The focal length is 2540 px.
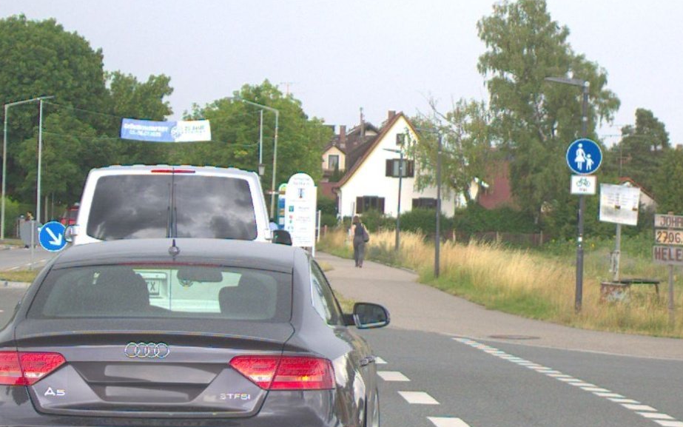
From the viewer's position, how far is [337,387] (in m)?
10.5

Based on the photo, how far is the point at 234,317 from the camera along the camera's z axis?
10.7 meters

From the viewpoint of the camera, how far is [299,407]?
10492 millimetres

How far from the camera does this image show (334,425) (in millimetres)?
10500

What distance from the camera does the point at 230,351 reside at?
10.5 meters

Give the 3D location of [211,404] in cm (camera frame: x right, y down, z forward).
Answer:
(-54, 79, 1052)

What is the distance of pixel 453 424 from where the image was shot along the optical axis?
19.2 m

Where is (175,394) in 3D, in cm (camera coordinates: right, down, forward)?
(-69, 75, 1054)

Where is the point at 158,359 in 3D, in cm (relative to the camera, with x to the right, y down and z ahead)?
(-76, 60, 1048)

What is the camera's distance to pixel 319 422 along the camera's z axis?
34.8 feet

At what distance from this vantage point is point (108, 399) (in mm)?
10463

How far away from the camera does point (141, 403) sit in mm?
10523
